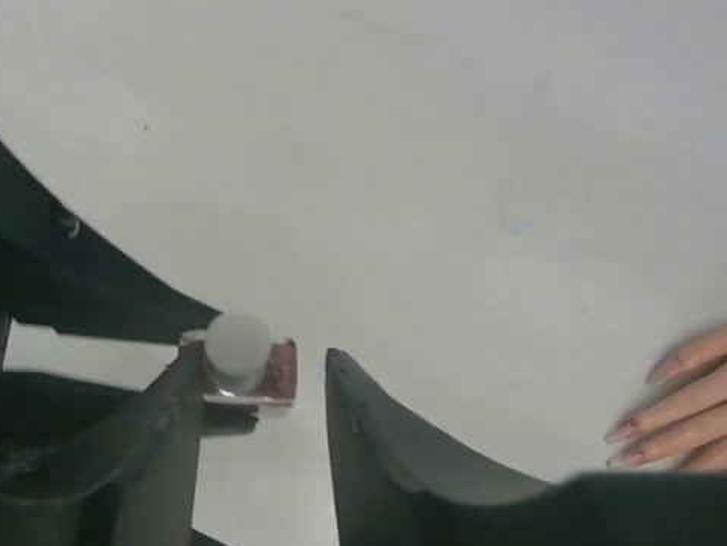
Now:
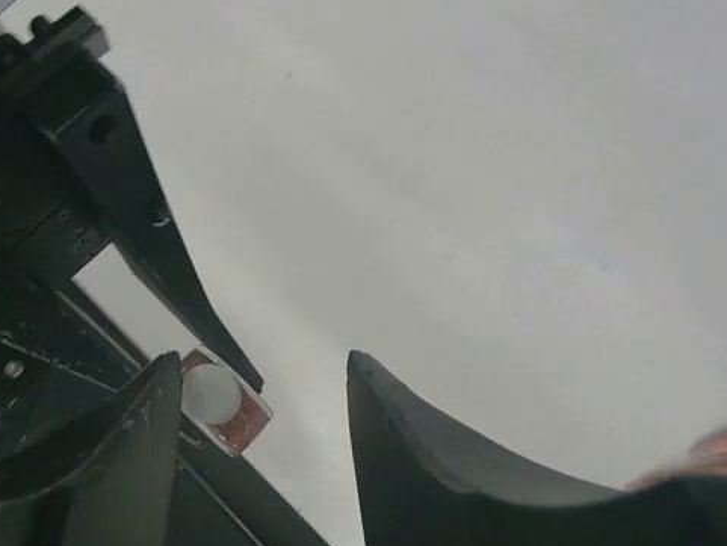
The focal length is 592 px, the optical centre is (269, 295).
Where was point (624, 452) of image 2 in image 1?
[593, 405]
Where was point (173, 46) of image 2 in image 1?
[10, 130]
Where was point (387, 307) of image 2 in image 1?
[327, 339]
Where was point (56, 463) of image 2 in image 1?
on the gripper
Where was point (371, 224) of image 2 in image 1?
[282, 259]
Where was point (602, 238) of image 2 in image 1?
[502, 206]
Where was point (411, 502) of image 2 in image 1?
on the gripper
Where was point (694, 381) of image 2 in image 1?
[627, 316]
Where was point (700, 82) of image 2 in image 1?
[534, 38]
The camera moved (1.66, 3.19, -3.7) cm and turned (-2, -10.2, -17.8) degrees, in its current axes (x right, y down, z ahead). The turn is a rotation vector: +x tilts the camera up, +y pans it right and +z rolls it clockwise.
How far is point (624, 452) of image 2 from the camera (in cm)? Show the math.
Same point in image 1: (593, 405)
Lens distortion: small
With the camera's turn undone = (593, 405) rotated by (2, 10.2, 17.8) degrees = (686, 517)
Shift in y = 517 − 452 = 65 px
Pixels from centre = 517 − 295 = 222 px
Depth = (focal length × move down − pixels from centre × move ahead) ÷ shift = (592 × 3.19 − 222 × (-3.7)) ÷ 65 = (1888.48 − (-821.4)) ÷ 65 = 2709.88 ÷ 65 = 41.7 cm
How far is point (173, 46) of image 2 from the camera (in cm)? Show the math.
Same point in image 1: (10, 130)
Lens distortion: small
With the camera's turn undone = (10, 130) rotated by (2, 10.2, 17.8) degrees = (186, 64)
Shift in y = 64 − 46 = 18 px
Pixels from centre = 64 − 295 = -231 px
Depth = (focal length × move down − pixels from centre × move ahead) ÷ shift = (592 × 3.19 − (-231) × (-3.7)) ÷ 18 = (1888.48 − 854.7) ÷ 18 = 1033.78 ÷ 18 = 57.4 cm
